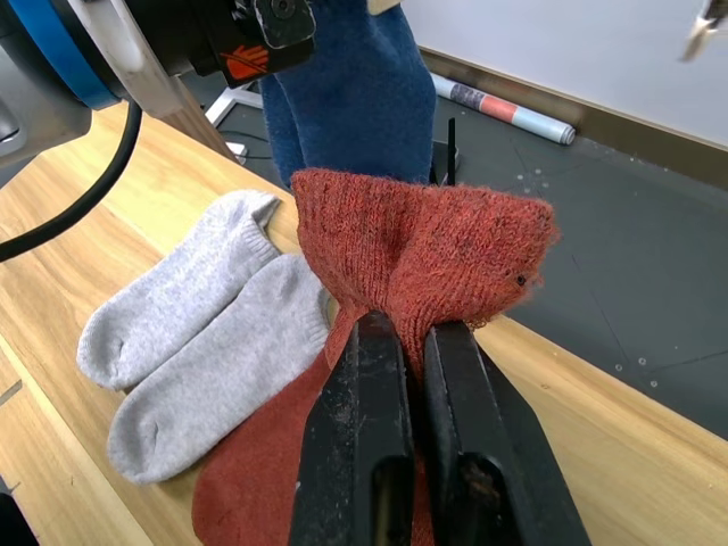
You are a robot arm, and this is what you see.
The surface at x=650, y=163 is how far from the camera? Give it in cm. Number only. 95.8
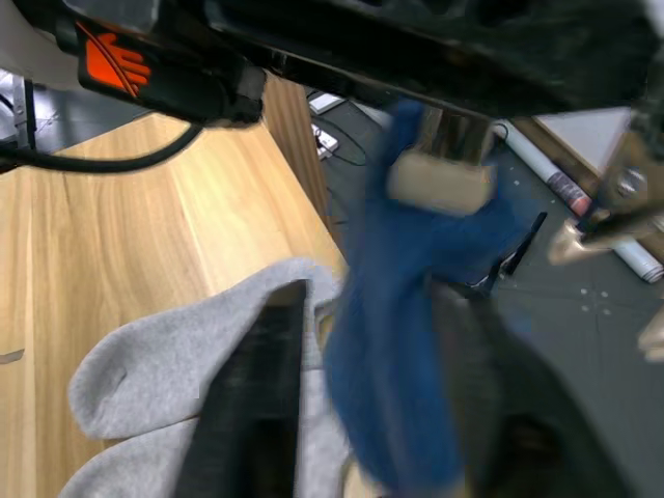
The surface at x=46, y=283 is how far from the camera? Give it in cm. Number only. 33.9
